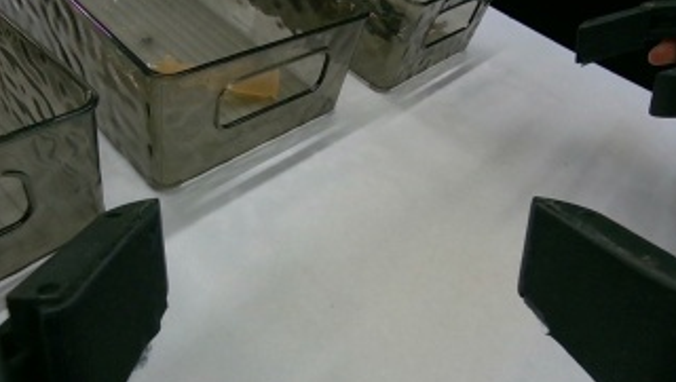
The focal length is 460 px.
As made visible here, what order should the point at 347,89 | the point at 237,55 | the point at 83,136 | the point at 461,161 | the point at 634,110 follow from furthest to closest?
the point at 634,110, the point at 347,89, the point at 461,161, the point at 237,55, the point at 83,136

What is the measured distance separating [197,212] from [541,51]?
16.76 inches

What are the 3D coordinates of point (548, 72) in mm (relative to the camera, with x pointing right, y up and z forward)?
(209, 119, 472)

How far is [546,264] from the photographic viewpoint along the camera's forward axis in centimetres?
9.0

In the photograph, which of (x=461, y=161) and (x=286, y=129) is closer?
(x=286, y=129)

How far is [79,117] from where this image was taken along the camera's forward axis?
0.163 m

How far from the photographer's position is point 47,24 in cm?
24.0

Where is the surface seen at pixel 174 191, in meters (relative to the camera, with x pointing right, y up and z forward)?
(-0.090, 0.000, 0.245)

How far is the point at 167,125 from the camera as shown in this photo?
0.693 ft

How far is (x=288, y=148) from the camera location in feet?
0.960

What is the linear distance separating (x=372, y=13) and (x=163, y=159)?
0.634 ft

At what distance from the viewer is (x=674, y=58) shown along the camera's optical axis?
291 mm

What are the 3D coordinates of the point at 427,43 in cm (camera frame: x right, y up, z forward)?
(7.1, 11.8, 36.8)

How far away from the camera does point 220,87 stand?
8.59 inches

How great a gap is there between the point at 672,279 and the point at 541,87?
1.379ft

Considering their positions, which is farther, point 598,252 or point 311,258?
point 311,258

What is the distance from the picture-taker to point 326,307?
0.224 m

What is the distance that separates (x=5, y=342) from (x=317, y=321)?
164 mm

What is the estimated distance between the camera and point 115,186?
236 millimetres

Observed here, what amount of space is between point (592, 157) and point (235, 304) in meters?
0.320

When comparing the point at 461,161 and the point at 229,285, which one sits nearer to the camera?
the point at 229,285

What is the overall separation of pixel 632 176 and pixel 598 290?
362mm

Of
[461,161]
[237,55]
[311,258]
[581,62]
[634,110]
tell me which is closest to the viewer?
[237,55]
